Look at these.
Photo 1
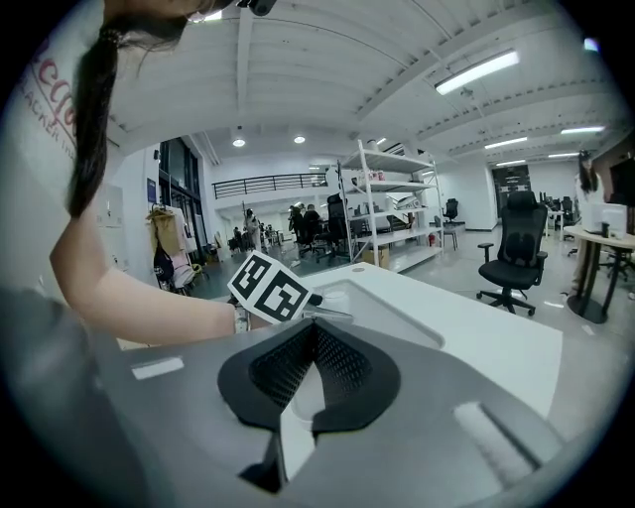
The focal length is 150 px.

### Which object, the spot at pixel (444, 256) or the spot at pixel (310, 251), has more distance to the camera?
The spot at pixel (310, 251).

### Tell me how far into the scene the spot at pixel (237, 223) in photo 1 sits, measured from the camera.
5.63 m.

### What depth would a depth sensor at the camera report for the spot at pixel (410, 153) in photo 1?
2.58 m.

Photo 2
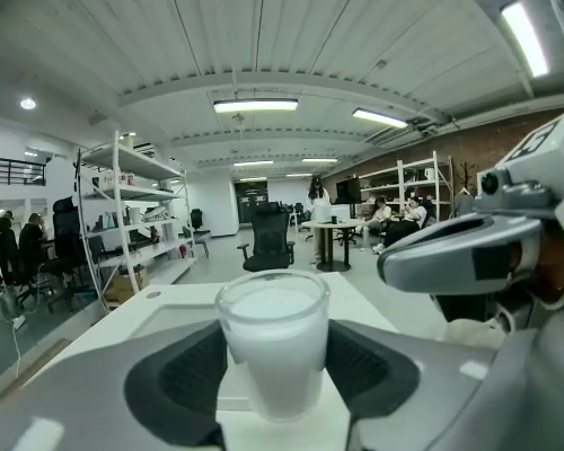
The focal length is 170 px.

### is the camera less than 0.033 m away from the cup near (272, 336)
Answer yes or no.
No.

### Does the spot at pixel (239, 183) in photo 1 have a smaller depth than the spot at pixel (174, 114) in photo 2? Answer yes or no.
No.

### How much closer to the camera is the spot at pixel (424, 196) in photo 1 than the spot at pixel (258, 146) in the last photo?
1.63 m.

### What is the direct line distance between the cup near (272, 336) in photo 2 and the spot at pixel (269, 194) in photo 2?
5.10 m.

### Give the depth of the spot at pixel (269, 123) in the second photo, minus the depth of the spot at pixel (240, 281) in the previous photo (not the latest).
2.99 m.

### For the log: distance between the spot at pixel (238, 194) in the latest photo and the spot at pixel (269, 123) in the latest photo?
2.52 m.

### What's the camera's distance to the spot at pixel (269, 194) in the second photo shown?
5.05 m.

